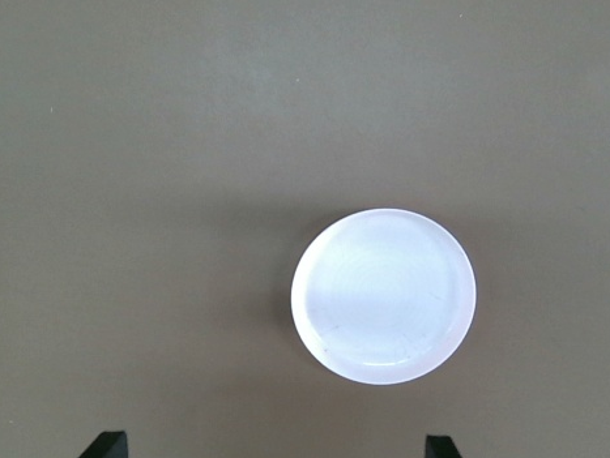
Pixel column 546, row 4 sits 473 millimetres from the camera.
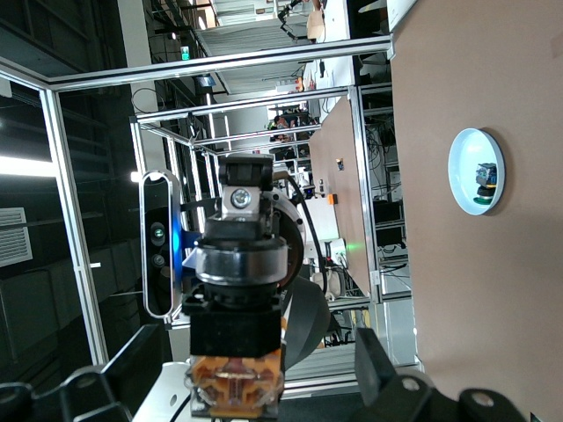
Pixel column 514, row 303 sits 655 millimetres from the camera.
